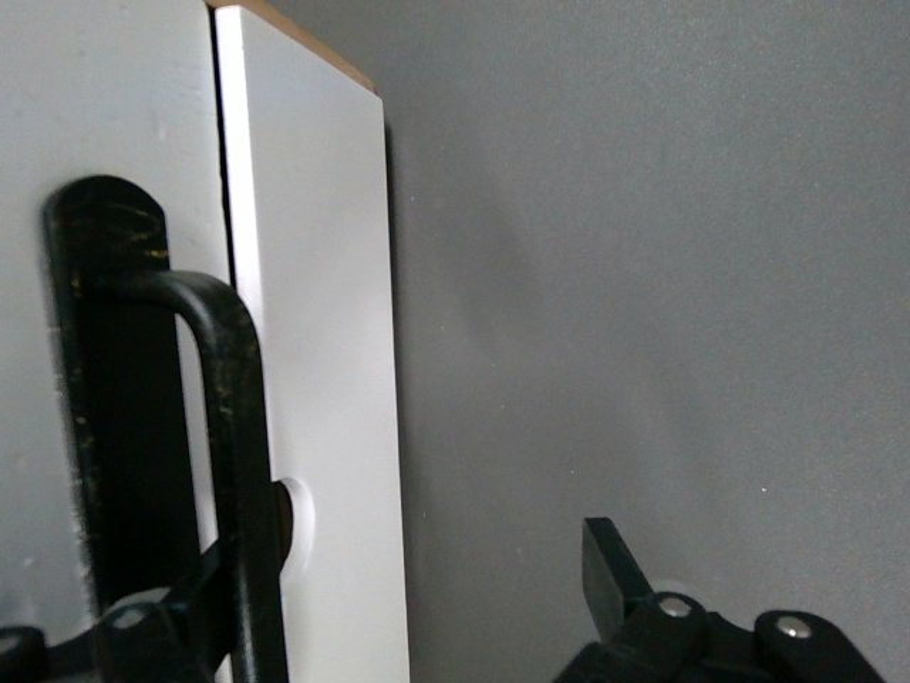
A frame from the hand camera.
Should the end effector go left or right so it's aligned with the black handle at (228, 456)? Tell me briefly. -> I'm going with left.
Give me the depth of the black handle at (228, 456). [centimetres] Tell me briefly. -> The camera is 12.1cm from the black handle at (228, 456).
